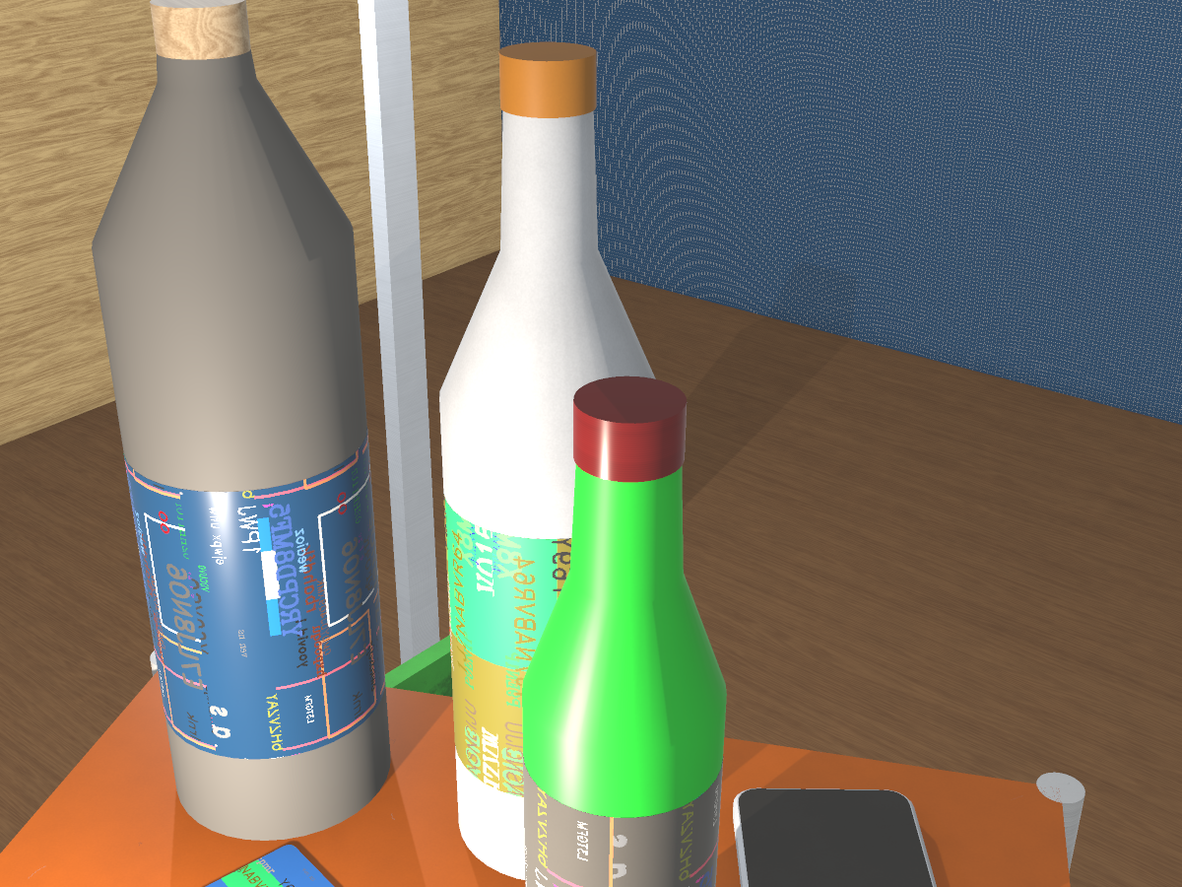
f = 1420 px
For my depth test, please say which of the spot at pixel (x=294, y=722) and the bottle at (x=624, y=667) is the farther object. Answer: The spot at pixel (x=294, y=722)
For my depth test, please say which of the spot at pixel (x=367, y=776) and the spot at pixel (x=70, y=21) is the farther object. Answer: The spot at pixel (x=70, y=21)
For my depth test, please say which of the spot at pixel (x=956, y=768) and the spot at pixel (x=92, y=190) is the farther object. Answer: The spot at pixel (x=92, y=190)
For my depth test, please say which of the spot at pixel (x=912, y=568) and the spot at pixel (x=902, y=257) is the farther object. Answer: The spot at pixel (x=902, y=257)
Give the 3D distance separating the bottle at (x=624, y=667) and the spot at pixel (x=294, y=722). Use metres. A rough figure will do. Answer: About 0.2 m
